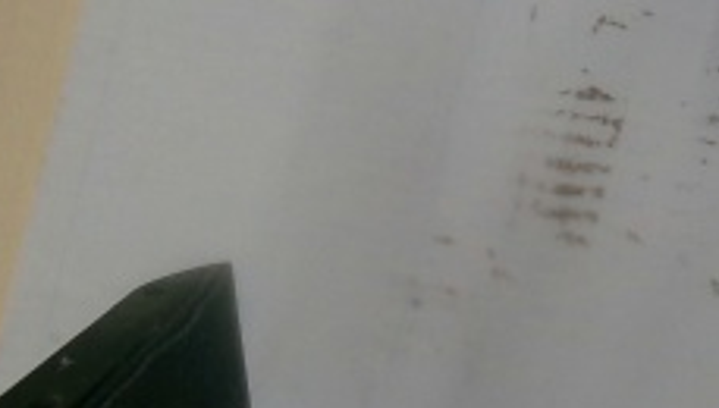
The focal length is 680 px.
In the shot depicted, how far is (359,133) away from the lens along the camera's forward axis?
33.6 cm

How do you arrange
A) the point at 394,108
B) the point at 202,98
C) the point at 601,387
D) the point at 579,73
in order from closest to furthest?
the point at 601,387
the point at 579,73
the point at 394,108
the point at 202,98

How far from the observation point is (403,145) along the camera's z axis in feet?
1.079

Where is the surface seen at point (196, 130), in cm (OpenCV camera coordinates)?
(-7.9, -3.6, 36.2)

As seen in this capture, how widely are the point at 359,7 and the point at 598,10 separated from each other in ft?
0.372

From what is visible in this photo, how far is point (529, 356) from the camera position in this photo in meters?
0.299

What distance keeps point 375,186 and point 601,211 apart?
107 millimetres

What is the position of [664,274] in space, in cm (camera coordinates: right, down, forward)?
(13.5, 3.1, 28.6)

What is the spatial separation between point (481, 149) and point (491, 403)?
4.65 inches

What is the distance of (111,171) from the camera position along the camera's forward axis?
1.224 ft

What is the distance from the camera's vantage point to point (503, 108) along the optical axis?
0.317 metres

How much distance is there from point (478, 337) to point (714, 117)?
145 mm

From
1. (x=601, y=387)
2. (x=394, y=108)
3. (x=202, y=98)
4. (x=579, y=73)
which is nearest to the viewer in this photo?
(x=601, y=387)

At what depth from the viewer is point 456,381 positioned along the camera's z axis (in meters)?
0.308

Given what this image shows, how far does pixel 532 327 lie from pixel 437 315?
44 mm

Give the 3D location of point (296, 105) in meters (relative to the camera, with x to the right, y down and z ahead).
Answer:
(-0.029, -0.047, 0.347)

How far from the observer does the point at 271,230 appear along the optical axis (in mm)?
344

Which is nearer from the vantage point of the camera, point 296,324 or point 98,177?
point 296,324

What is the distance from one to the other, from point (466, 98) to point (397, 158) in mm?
43

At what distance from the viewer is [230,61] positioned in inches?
14.17

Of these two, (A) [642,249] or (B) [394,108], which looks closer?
(A) [642,249]

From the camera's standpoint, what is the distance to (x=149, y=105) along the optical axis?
1.216ft

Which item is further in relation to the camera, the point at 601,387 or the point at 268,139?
the point at 268,139
